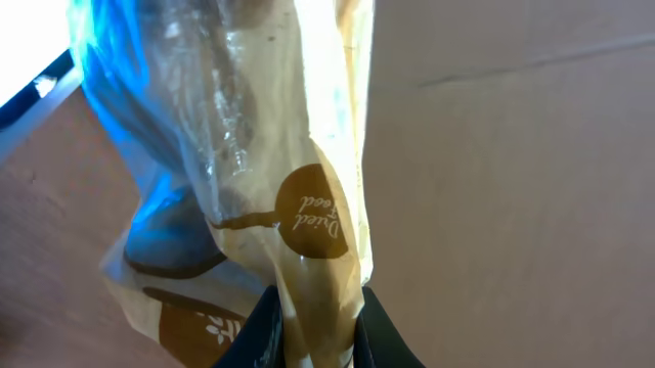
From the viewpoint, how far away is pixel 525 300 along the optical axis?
1.331 ft

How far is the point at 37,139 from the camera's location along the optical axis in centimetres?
17.0

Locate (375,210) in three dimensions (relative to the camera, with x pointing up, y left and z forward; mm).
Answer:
(-26, -48, 314)

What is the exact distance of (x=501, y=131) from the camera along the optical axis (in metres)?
0.244

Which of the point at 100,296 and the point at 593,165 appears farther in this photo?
the point at 593,165

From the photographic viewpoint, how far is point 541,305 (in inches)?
16.24

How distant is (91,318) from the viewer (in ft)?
0.681

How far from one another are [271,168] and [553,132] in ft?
0.763

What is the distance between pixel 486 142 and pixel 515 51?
0.070 meters

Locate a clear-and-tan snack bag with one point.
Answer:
(306, 214)

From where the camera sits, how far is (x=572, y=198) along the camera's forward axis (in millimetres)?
285

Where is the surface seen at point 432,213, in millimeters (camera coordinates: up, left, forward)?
(-29, -101, 311)

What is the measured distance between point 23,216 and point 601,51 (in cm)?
34.8

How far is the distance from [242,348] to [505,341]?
0.560 m

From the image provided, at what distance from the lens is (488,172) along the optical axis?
0.272 meters

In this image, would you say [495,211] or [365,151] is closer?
[365,151]

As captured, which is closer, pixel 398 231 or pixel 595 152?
pixel 595 152

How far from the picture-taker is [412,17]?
19.6cm
